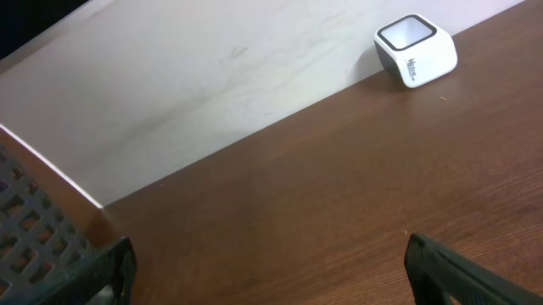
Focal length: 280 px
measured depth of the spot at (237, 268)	33.2 centimeters.
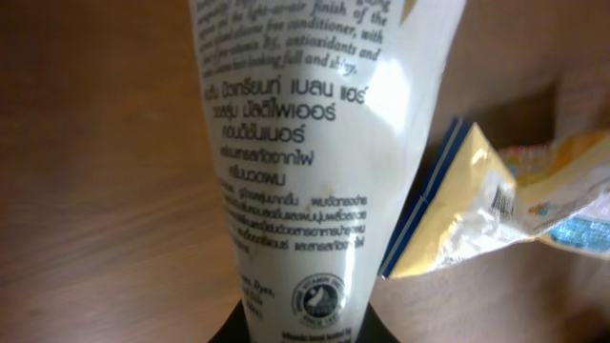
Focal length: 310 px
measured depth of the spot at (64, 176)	17.8 centimeters.
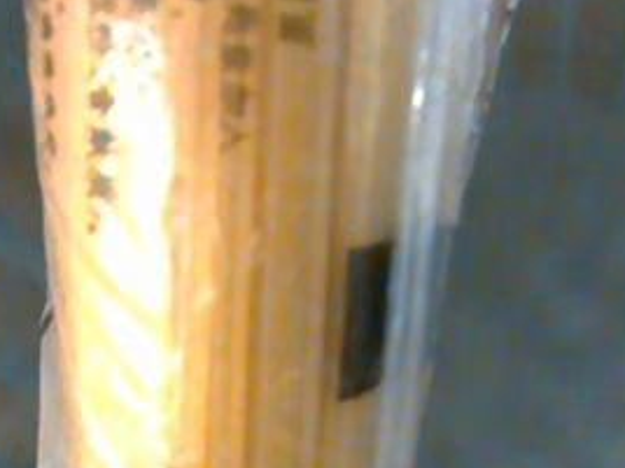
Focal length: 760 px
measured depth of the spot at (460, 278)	33.6 centimeters.
